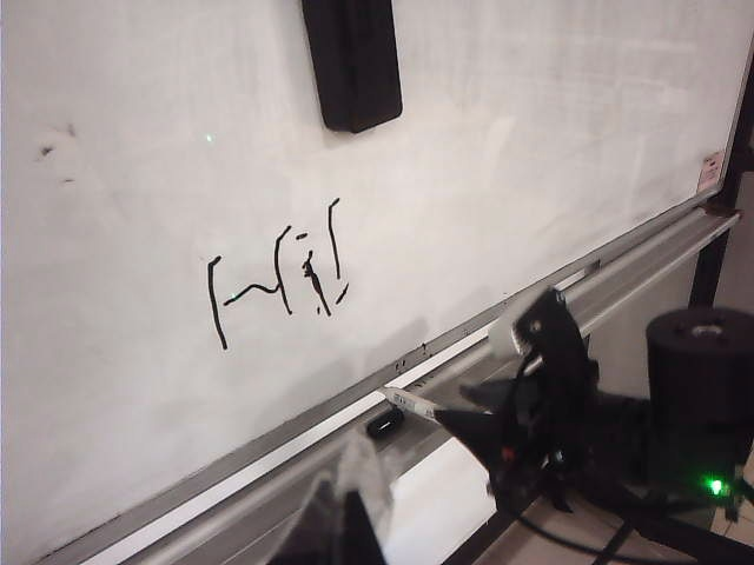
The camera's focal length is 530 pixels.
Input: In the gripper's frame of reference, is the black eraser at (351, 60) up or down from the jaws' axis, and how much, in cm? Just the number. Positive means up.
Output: +15.0
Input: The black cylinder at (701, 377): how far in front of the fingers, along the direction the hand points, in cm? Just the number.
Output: 8.1
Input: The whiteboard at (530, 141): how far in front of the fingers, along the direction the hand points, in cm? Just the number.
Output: 38.4
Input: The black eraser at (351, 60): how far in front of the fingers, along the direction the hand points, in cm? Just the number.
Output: 18.9
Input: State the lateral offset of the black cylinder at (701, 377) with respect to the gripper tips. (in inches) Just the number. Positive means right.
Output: +7.2
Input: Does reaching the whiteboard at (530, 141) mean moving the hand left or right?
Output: right
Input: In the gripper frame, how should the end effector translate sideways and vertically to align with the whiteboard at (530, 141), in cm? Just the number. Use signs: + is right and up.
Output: (+14.5, +6.2)
